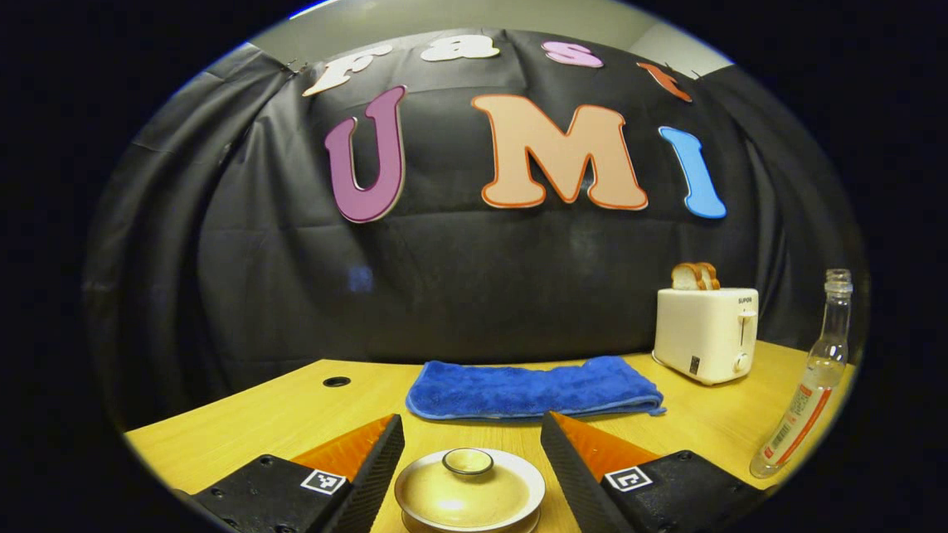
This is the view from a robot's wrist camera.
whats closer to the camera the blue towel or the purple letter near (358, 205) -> the blue towel
